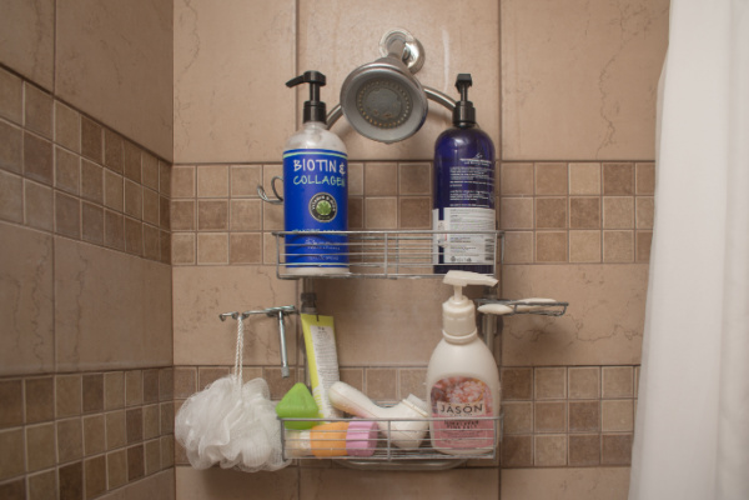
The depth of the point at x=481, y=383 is 38.7 in.
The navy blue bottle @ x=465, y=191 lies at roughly 39.4 in from the camera.
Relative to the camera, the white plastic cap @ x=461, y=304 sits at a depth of 38.8 in.
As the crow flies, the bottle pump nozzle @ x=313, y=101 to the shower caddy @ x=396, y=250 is 9.3 in.
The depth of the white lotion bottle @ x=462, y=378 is 38.7 in.
